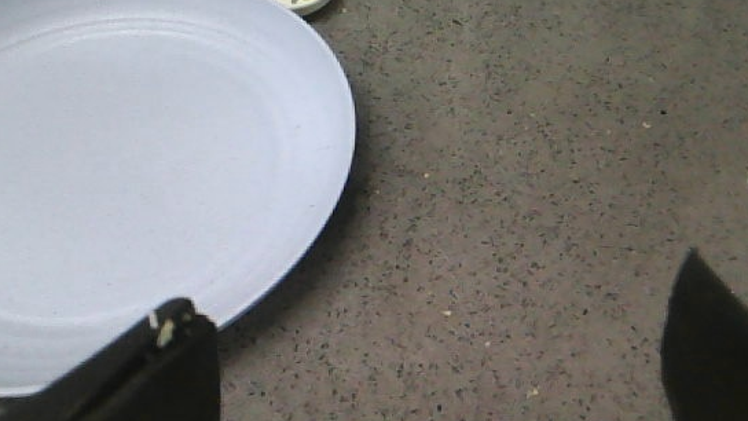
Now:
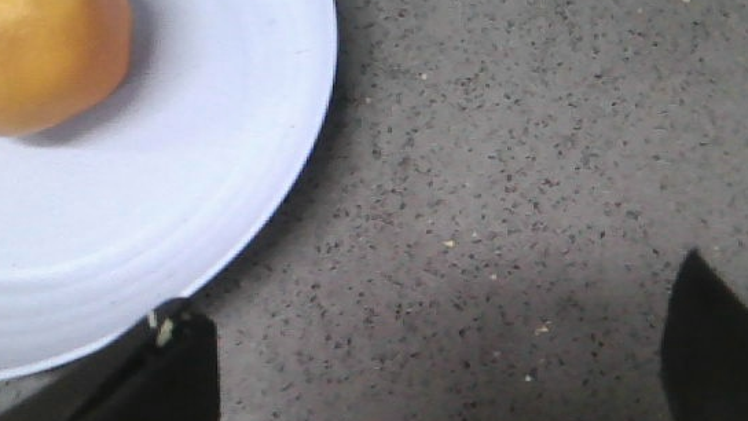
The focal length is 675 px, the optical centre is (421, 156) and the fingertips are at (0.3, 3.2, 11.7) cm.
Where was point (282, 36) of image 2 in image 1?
[306, 137]
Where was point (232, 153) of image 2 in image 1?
[258, 227]
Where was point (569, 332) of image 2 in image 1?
[558, 396]
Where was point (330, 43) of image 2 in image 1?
[349, 139]
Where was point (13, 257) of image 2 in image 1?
[54, 307]
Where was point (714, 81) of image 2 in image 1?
[675, 190]
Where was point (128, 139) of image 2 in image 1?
[168, 212]
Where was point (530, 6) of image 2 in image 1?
[515, 125]
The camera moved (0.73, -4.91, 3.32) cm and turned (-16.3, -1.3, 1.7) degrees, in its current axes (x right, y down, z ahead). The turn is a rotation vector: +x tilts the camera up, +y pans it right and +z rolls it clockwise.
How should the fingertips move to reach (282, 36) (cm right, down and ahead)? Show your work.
Match in image 1: (306, 137)
Lens distortion: small
With the camera's turn undone = (306, 137) rotated by (16.3, 1.3, -1.7) degrees = (313, -58)
Disparity in y = -58 - 36 = -94 px
Pixels from centre = -58 - 156 = -214 px
Depth = (focal length * move down - pixels from centre * move ahead) / disparity = (675 * (-4.91) - (-214) * 3.32) / (-94) = (-3314.25 - (-710.48)) / (-94) = -2603.77 / (-94) = 27.7 cm
Right of the camera = (x - centre x) * depth / focal length = (282 - 421) * 27.7 / 675 = -5.7 cm
Down from the camera = (y - centre y) * depth / focal length = (36 - 156) * 27.7 / 675 = -4.9 cm
Offset = (right, down, depth) - fingertips = (-5.7, -4.9, 27.7) - (0.3, 3.2, 11.7) = (-6.0, -8.1, 16.0) cm
Between the fingers? no
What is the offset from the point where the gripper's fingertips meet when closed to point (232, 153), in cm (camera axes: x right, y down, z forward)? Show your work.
Match in image 1: (258, 227)
Lens distortion: small
With the camera's turn undone = (258, 227) rotated by (16.3, 1.3, -1.7) degrees = (272, 38)
Disparity in y = 38 - 153 = -115 px
Pixels from centre = 38 - 156 = -118 px
Depth = (focal length * move down - pixels from centre * move ahead) / disparity = (675 * (-4.91) - (-118) * 3.32) / (-115) = (-3314.25 - (-391.76)) / (-115) = -2922.49 / (-115) = 25.4 cm
Right of the camera = (x - centre x) * depth / focal length = (232 - 421) * 25.4 / 675 = -7.1 cm
Down from the camera = (y - centre y) * depth / focal length = (153 - 156) * 25.4 / 675 = -0.1 cm
Offset = (right, down, depth) - fingertips = (-7.1, -0.1, 25.4) - (0.3, 3.2, 11.7) = (-7.4, -3.3, 13.7) cm
Between the fingers? no
